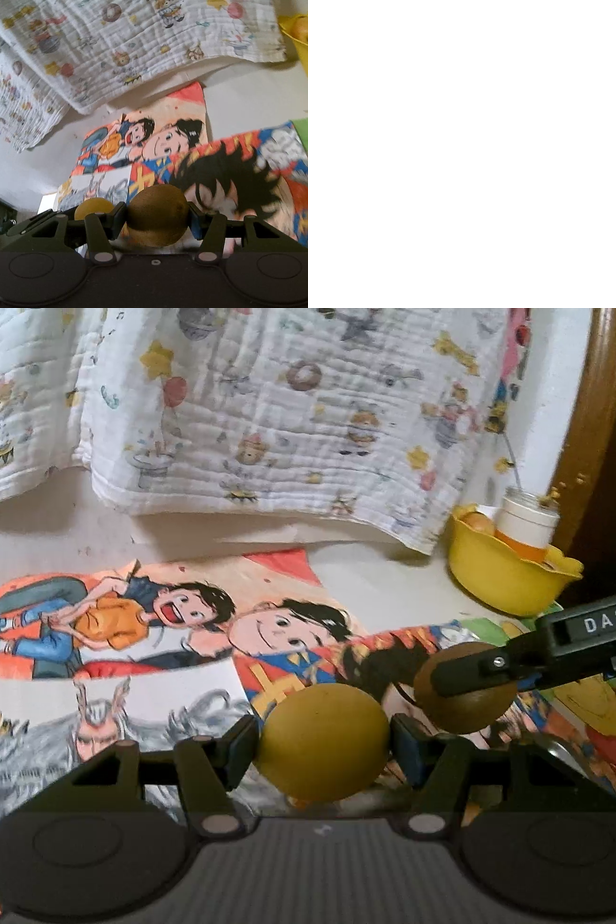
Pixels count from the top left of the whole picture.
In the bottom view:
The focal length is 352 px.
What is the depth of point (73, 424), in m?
0.204
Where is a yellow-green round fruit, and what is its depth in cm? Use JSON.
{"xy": [323, 742], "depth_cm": 13.4}
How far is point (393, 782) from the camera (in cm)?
20.9
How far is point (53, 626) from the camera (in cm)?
23.9
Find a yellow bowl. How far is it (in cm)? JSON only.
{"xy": [505, 573], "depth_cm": 38.9}
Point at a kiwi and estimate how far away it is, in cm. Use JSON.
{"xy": [463, 704], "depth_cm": 18.5}
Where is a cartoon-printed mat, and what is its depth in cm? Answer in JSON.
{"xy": [121, 650], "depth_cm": 25.2}
